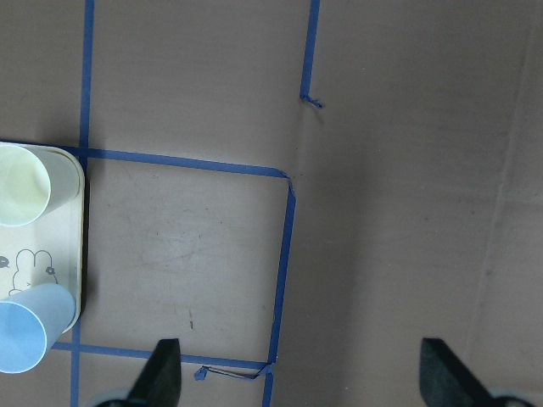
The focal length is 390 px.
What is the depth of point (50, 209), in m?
0.404
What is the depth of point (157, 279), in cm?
46.8
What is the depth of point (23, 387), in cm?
49.1
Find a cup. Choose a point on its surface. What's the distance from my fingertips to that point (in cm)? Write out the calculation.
Where the fingertips would meet: pixel (304, 345), depth: about 16.0 cm
Cup: pixel (36, 314), depth: about 39.9 cm
Ahead = object depth - fingertip depth = 39.9 - 16.0 = 23.9 cm
Right of the fingertips: about -25.5 cm
Down from the fingertips: about 5.5 cm
Straight-line distance = sqrt(ahead^2 + right^2 + down^2) = sqrt(23.9^2 + (-25.5)^2 + 5.5^2) = 35.4 cm
